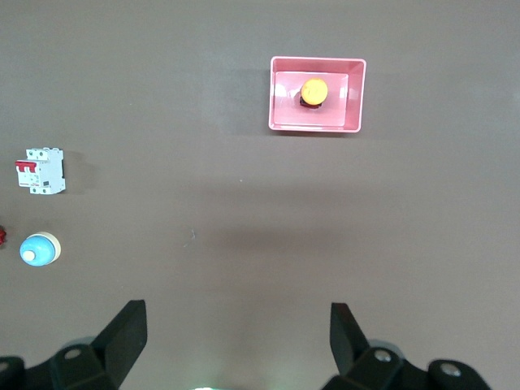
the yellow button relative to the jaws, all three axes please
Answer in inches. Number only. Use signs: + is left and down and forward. [-4, -7, +13]
